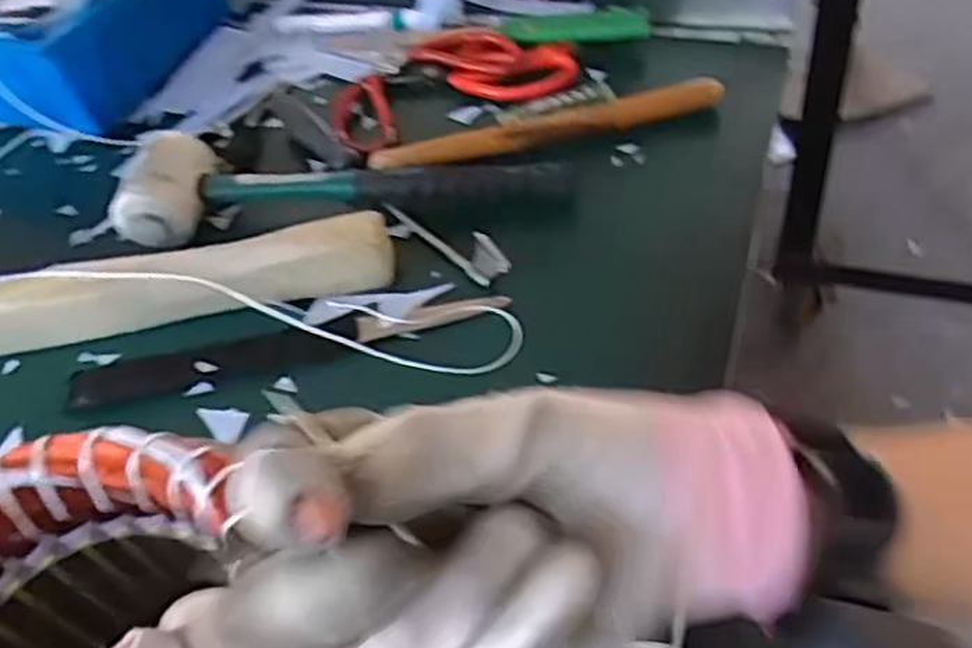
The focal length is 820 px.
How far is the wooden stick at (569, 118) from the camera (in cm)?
56.9
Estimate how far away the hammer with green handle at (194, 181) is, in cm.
53.0
